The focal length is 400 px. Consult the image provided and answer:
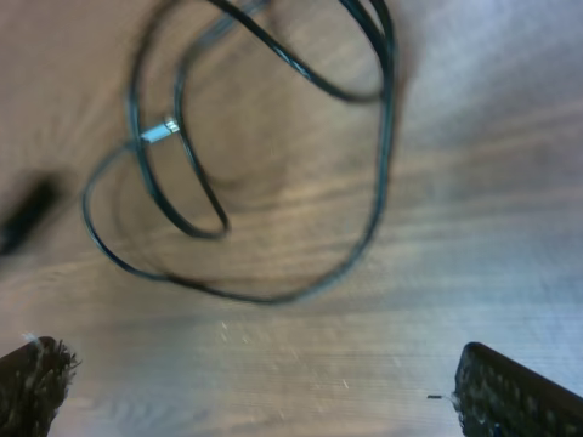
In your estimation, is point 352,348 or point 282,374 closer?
point 352,348

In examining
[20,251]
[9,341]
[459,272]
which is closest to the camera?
[459,272]

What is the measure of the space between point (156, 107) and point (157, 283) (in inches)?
5.63

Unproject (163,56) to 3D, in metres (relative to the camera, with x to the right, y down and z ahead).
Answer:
(-0.084, -0.106, 0.252)

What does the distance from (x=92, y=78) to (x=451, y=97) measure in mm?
252

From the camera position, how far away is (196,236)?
0.285m

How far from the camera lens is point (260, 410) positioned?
30.6 centimetres

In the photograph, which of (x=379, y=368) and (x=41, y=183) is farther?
(x=41, y=183)

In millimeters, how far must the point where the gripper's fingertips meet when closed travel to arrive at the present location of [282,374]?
205

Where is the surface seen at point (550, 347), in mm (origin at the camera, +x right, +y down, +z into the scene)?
(124, 62, 196)

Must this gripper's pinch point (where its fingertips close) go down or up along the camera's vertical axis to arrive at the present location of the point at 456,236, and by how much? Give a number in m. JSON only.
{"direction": "up", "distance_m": 0.026}

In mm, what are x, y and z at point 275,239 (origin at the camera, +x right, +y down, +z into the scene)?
(-11, 14, 253)

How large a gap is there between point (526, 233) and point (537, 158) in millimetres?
35

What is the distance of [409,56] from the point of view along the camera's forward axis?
7.34 inches

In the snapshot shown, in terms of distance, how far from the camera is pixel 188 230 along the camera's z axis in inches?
11.27

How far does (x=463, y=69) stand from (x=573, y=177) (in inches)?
2.56

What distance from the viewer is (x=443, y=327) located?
0.217m

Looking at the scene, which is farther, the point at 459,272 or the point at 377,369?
the point at 377,369

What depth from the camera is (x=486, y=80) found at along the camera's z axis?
6.91 inches

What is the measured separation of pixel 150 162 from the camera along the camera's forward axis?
0.286 meters

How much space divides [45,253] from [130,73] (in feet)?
0.775

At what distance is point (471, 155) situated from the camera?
0.613 ft

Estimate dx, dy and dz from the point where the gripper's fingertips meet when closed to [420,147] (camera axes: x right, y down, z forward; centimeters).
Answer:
(6.9, -6.9, 10.1)

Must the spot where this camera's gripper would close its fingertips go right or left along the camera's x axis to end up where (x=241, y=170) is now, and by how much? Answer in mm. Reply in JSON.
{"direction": "left", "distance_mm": 26}

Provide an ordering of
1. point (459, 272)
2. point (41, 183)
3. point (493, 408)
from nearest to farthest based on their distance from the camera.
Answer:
point (493, 408) → point (459, 272) → point (41, 183)

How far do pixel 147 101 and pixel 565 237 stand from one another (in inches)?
10.06

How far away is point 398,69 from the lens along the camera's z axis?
0.190 m
